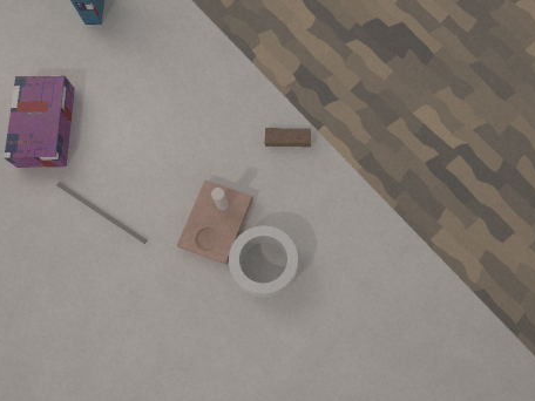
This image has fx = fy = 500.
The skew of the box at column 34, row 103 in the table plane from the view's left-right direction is 90°.
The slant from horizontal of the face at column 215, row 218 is 0°.
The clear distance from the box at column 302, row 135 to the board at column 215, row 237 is 100 millimetres.
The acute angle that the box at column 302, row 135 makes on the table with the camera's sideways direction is 2°.
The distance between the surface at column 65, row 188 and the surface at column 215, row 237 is 278 millimetres.
